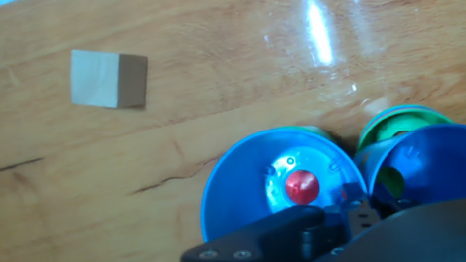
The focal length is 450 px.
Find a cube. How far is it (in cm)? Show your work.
Location: (108, 74)
Opposite edges: (105, 105), (110, 53)
Size in pixels = √((110 - 105)² + (105 - 53)²) = 52 px
Physical size ≈ 4.7 cm
Distance = focal length · physical size / size in pixels = 450 · 4.7 / 52 = 40.7 cm
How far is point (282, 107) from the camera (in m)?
0.430
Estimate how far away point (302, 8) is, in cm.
42.3
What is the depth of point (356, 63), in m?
0.416
